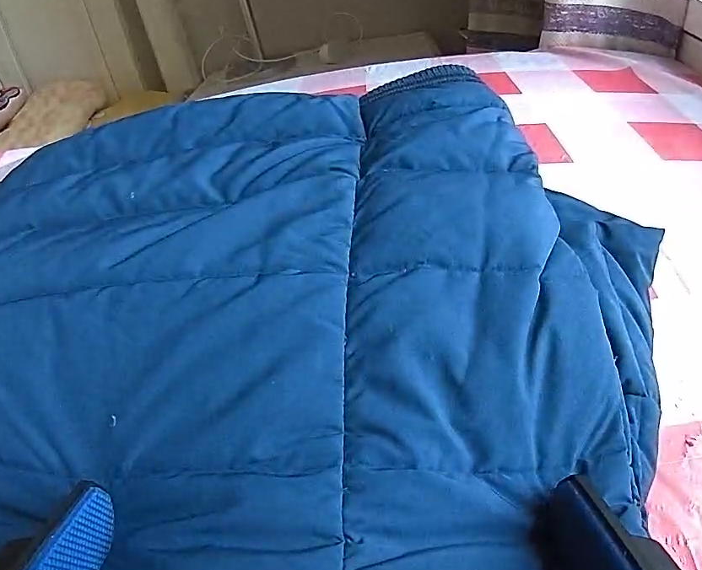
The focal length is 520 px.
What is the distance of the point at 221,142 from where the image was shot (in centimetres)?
20.7

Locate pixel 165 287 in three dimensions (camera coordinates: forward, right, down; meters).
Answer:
(0.137, -0.050, 0.000)

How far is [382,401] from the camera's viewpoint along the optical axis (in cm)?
10.7

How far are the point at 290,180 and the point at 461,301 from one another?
0.075 meters

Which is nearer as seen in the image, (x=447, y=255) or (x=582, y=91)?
(x=447, y=255)

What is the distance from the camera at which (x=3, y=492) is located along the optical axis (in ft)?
0.348

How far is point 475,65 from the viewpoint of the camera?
0.409m

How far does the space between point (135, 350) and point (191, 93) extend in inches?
42.71

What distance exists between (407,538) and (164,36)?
1.192 m

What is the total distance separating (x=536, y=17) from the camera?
71.5cm

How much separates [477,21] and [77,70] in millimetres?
919

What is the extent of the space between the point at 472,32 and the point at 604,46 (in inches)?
15.41

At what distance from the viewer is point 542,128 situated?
30.0cm

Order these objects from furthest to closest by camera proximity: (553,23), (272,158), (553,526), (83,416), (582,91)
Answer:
(553,23) > (582,91) > (272,158) > (83,416) > (553,526)

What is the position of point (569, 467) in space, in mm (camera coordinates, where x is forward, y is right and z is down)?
(99, 47, 38)

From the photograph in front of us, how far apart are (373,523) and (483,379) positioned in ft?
0.126

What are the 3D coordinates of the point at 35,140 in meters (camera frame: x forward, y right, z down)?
(0.880, -0.621, -0.307)

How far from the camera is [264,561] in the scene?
0.091 metres

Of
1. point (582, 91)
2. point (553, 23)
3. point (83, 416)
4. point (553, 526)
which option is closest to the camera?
point (553, 526)

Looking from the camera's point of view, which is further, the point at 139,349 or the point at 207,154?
the point at 207,154

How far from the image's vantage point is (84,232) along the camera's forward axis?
0.544ft

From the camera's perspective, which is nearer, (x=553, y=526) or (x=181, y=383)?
(x=553, y=526)

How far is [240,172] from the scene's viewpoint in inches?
6.96
